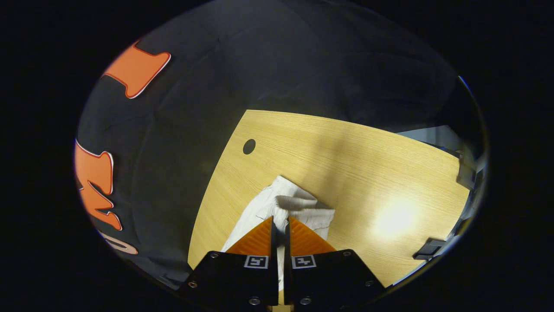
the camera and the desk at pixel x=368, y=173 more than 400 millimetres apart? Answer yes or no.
no
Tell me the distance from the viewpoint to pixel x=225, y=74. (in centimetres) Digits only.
35.3
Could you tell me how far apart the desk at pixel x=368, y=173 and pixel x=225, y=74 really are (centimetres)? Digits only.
50.7
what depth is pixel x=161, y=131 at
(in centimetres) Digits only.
28.7
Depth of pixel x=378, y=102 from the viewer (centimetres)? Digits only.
51.4
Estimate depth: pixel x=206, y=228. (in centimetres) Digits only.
42.4
